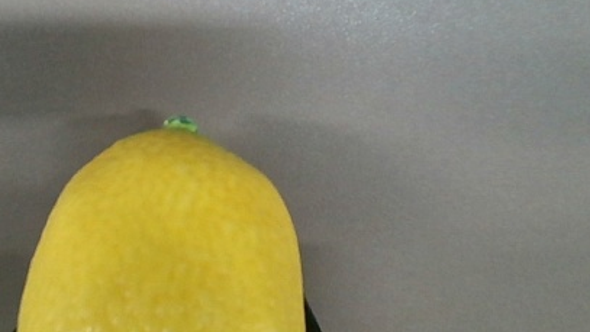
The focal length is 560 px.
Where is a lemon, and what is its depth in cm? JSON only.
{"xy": [161, 331], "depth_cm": 8.9}
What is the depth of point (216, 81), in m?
0.174
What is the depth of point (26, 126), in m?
0.176
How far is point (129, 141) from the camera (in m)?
0.116
